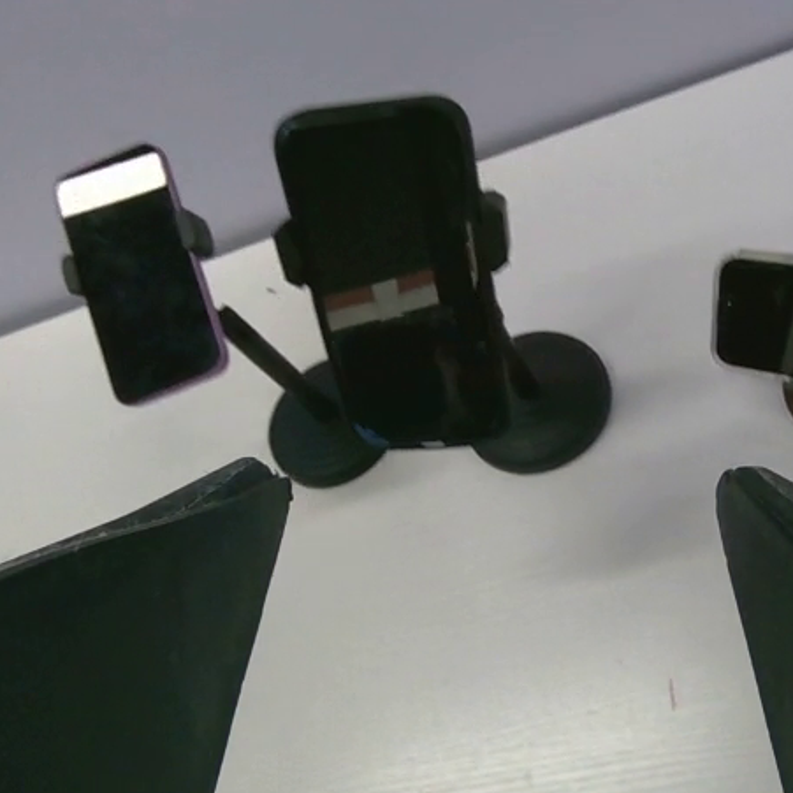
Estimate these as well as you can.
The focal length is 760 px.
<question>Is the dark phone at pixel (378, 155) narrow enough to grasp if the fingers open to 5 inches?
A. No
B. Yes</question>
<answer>B. Yes</answer>
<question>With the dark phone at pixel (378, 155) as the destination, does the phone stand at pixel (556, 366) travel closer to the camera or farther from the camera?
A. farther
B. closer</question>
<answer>B. closer</answer>
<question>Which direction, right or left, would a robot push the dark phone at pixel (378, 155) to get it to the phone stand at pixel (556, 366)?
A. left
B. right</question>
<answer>B. right</answer>
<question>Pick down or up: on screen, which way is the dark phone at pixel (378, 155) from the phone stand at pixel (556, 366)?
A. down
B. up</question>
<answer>B. up</answer>
